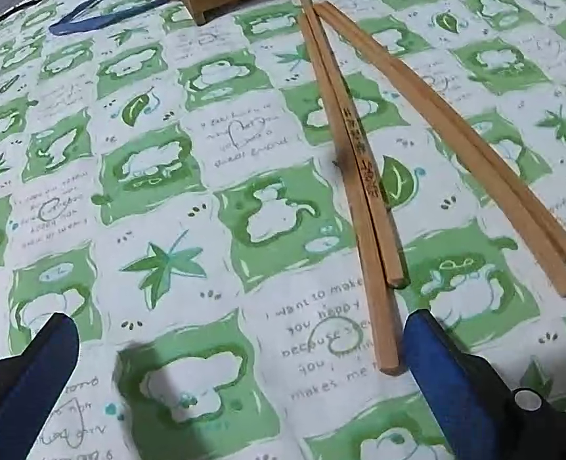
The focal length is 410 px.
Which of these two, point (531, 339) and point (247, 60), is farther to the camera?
point (247, 60)

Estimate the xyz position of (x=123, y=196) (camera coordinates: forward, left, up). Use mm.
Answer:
(161, 67, 14)

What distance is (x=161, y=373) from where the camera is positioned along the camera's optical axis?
0.12 m

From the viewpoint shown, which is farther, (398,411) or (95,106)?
(95,106)

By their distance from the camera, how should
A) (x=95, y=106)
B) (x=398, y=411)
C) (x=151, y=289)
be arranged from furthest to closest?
(x=95, y=106), (x=151, y=289), (x=398, y=411)

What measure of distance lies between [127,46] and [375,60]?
0.526ft

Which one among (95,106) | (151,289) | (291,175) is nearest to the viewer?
(151,289)

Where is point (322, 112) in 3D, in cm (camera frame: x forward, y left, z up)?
(17.4, -1.8, 5.2)

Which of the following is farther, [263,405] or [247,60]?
[247,60]

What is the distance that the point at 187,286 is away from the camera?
135 millimetres

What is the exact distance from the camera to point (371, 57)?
0.19 metres

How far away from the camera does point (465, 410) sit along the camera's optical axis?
7.7 cm

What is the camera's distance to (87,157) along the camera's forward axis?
0.18 meters

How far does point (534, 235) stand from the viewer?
0.412 ft

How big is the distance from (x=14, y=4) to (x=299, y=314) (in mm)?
533

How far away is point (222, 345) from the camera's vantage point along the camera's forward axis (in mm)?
123

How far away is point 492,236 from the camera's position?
0.13m

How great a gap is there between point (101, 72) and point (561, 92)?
0.873 ft

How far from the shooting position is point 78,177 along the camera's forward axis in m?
0.17

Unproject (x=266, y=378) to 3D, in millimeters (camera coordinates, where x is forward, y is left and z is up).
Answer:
(115, 4, -44)

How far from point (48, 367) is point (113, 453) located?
0.128 ft

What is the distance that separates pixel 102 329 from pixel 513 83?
21.5cm

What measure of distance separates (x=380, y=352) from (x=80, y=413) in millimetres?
97
